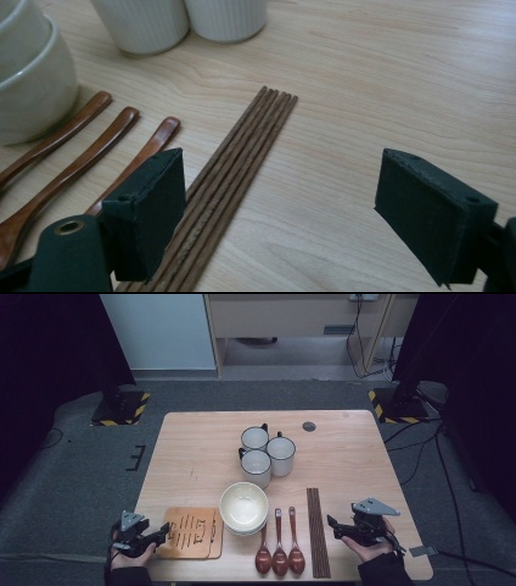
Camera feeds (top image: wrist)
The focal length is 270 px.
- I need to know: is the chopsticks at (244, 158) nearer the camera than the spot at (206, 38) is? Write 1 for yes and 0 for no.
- 1
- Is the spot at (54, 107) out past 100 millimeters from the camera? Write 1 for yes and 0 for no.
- 1
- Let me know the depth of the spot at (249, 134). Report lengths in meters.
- Roughly 0.21 meters from the viewpoint.
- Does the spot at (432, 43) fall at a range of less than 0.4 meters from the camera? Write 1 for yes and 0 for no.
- 1
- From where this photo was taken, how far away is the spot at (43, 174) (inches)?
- Around 8 inches.
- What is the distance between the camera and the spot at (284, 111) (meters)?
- That's 0.22 meters.
